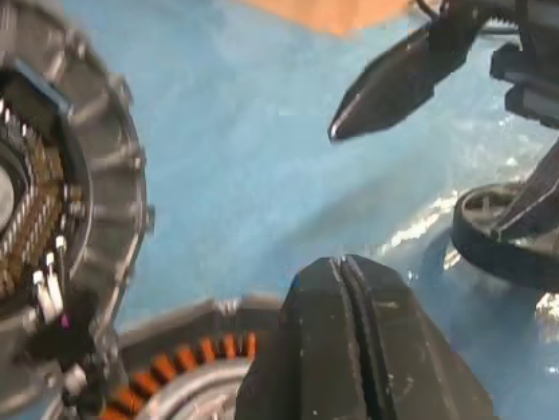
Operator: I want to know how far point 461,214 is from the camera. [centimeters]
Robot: 22.0 centimeters
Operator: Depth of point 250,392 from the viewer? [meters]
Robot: 0.066 meters
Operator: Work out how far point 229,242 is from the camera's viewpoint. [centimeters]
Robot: 21.5 centimeters
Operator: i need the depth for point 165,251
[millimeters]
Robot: 207 millimeters
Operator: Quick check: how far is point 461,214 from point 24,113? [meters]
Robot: 0.170 meters
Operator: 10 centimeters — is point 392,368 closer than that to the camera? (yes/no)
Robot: yes
